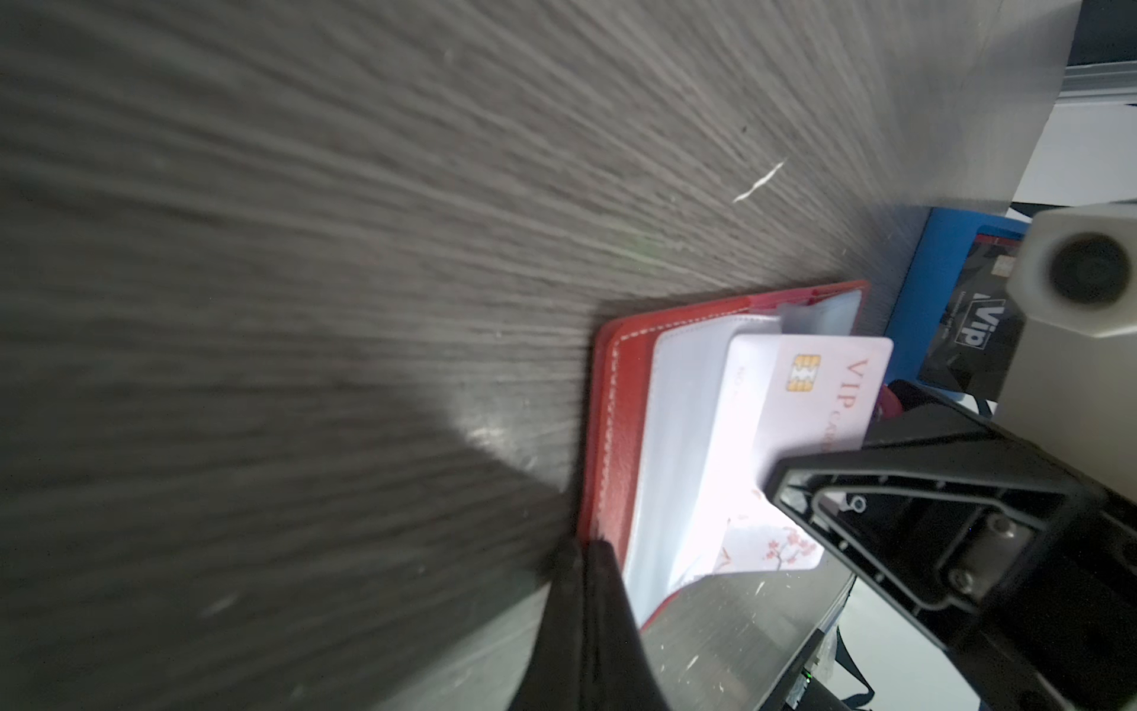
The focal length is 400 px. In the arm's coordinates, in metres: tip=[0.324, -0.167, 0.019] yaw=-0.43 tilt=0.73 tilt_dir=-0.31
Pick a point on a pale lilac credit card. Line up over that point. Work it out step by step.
Pale lilac credit card: at (818, 394)
Spot straight below the gripper: (567, 565)
Offset right in the image ≈ 0.078 m
Offset up in the image ≈ 0.025 m
Image right, in the arm's axes = (cos(yaw), sin(yaw)) = (cos(-0.43), sin(-0.43)) = (0.909, -0.417)
Image up, in the arm's axes = (-sin(yaw), cos(yaw)) = (0.417, 0.909)
Move = offset right · image right + offset up · image up = 0.078 · (0.909, -0.417) + 0.025 · (0.417, 0.909) = (0.081, -0.010) m
Target = tip + move = (0.324, -0.167) + (0.081, -0.010) = (0.405, -0.177) m
Distance to move = √(0.081² + (-0.010)²) = 0.082 m
Lined up before the move (within 0.02 m)? 0.082 ≥ 0.02, so no
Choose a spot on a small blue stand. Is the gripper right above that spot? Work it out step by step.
Small blue stand: at (943, 292)
Spot straight below the gripper: (567, 565)
Offset right in the image ≈ 0.274 m
Offset up in the image ≈ 0.020 m
Image right, in the arm's axes = (cos(yaw), sin(yaw)) = (cos(-0.43), sin(-0.43)) = (0.909, -0.417)
Image up, in the arm's axes = (-sin(yaw), cos(yaw)) = (0.417, 0.909)
Move = offset right · image right + offset up · image up = 0.274 · (0.909, -0.417) + 0.020 · (0.417, 0.909) = (0.257, -0.096) m
Target = tip + move = (0.324, -0.167) + (0.257, -0.096) = (0.581, -0.263) m
Distance to move = √(0.257² + (-0.096)²) = 0.274 m
Lined up (within 0.02 m)? 0.274 ≥ 0.02, so no
